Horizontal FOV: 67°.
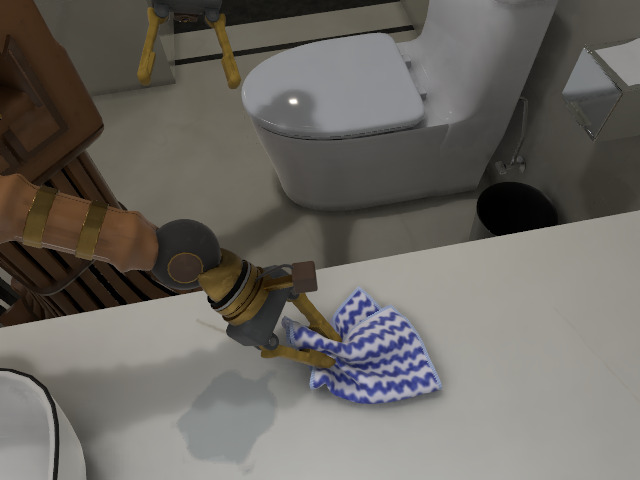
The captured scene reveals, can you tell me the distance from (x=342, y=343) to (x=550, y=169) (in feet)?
3.384

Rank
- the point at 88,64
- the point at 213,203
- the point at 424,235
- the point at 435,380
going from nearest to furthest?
the point at 435,380 < the point at 424,235 < the point at 213,203 < the point at 88,64

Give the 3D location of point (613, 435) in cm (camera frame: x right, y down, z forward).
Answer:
(32.9, 21.9, 54.2)

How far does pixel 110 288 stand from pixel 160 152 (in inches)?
33.05

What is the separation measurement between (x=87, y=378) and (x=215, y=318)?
0.558 feet

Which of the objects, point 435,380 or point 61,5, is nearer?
point 435,380

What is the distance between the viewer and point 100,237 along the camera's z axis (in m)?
0.439

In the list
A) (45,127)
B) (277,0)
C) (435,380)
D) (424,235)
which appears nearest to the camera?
(435,380)

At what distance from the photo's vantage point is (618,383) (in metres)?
0.573

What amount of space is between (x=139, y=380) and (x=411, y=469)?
13.38 inches

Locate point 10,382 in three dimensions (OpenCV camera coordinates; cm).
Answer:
(-30.4, 14.0, 47.4)

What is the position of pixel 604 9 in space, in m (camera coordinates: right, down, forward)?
(0.609, -0.493, 1.033)

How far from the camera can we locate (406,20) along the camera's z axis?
226.2 cm

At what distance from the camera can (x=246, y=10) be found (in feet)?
7.737

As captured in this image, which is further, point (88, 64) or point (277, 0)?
point (277, 0)

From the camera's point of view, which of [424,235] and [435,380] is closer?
[435,380]

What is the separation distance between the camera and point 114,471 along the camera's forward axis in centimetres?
54.0

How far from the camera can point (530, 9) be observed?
3.525ft

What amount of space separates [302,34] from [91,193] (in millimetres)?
1580

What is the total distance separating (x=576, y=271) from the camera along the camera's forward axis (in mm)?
657

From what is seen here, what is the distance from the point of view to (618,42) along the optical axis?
0.911m

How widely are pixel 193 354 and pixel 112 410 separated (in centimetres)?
11.1

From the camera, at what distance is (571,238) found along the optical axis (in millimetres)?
687
